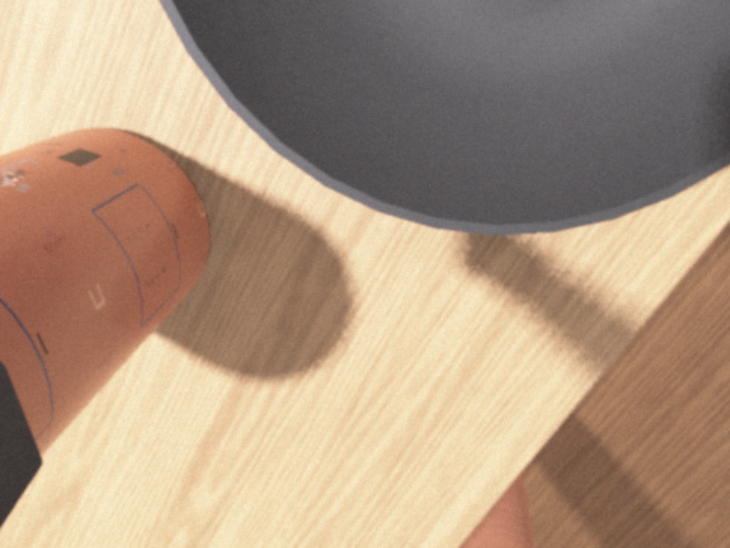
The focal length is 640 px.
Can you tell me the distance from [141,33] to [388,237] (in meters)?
0.10

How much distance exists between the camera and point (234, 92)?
162mm

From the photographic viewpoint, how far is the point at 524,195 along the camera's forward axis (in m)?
0.17

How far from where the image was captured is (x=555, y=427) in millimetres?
241

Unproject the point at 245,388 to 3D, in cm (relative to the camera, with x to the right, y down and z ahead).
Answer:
(-4.6, 4.4, 25.1)

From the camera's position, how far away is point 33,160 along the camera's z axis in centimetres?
17.2

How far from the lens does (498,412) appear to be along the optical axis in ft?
0.79

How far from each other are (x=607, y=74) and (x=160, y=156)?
0.14 m

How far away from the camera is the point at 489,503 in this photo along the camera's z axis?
0.26 metres

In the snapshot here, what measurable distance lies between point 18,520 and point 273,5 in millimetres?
251

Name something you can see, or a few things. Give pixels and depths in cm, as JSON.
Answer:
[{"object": "can", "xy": [61, 263], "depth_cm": 14.6}]

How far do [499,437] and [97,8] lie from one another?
0.662ft

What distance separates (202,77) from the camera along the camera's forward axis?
0.20 meters

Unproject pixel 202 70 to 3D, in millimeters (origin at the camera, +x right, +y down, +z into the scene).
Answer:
(-40, -50, 160)

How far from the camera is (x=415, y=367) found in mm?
238
